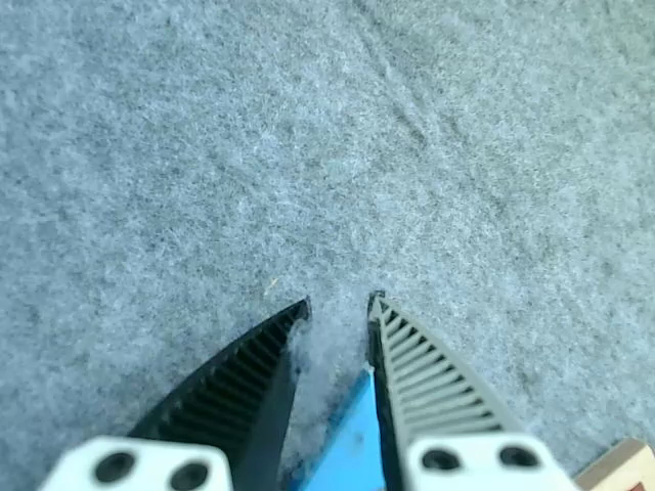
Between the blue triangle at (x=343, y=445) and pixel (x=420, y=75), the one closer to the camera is the blue triangle at (x=343, y=445).
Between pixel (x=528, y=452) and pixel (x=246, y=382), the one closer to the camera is pixel (x=528, y=452).
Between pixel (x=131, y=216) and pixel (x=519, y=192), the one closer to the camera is pixel (x=131, y=216).
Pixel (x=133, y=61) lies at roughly thirteen centimetres from the camera.
